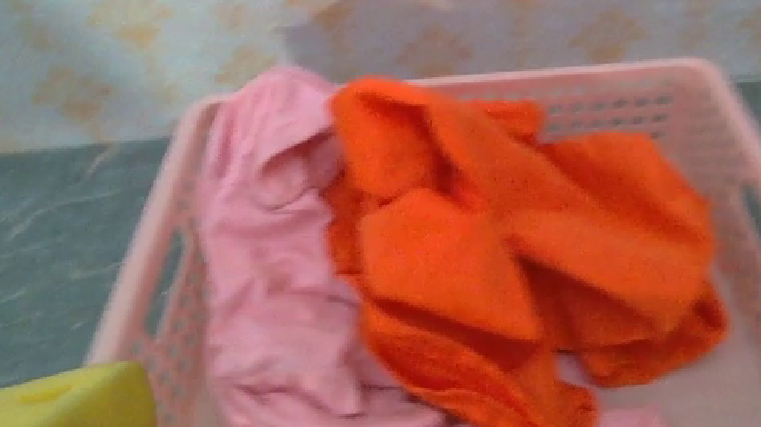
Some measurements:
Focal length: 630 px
Input: Where would you grab the orange t-shirt @ 520,256, its left or right side, to pull it out toward the nearest side edge of the image?
Output: right
Input: If this image were projected onto a see-through screen, is the orange t-shirt @ 520,256 on the right or left for viewers behind the screen?
Output: left
Input: Is the basket @ 617,95 more or less of a hazard to an arm working on the left side of the view than to one on the right?
Output: less
